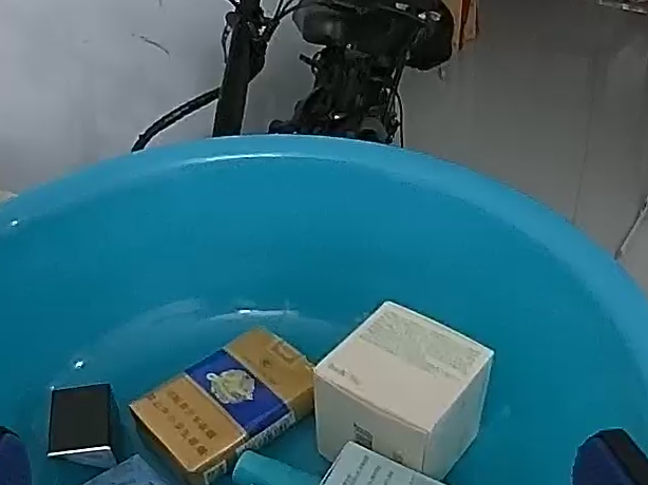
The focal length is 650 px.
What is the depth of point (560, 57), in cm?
260.3
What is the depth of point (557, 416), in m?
0.247
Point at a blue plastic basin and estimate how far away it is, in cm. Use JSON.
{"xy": [120, 270], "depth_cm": 34.3}
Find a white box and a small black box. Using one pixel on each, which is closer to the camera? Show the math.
White box: pixel (402, 389), depth ≈ 25.5 cm
Small black box: pixel (79, 413), depth ≈ 28.7 cm
Compare the depths: 25.5 < 28.7
Closer: white box
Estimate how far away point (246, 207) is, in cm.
35.2
